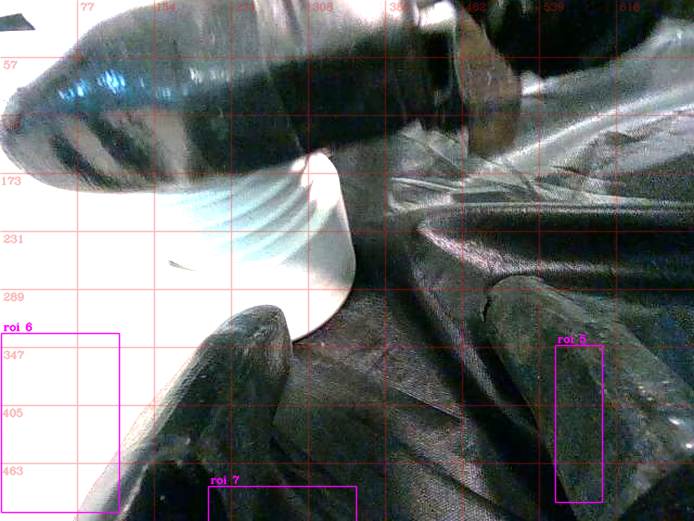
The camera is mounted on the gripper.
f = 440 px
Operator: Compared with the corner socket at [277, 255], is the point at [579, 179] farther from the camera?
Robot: Yes.
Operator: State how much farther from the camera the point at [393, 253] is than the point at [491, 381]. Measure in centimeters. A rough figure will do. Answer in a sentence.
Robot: That's about 4 cm.
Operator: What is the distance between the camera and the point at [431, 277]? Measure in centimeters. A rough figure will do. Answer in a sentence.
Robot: The depth is 13 cm.
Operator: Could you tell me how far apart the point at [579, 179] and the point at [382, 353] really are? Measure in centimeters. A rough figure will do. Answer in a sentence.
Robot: I'd say 10 cm.
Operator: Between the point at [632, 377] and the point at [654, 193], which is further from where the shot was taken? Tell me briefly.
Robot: Looks like the point at [654, 193].
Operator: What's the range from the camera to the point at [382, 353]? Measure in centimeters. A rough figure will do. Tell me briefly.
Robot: 12 cm, roughly.
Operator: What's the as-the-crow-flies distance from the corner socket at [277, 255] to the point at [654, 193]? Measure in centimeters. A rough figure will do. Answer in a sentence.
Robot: The distance is about 12 cm.
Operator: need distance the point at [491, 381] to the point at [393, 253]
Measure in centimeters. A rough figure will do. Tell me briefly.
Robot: ~5 cm
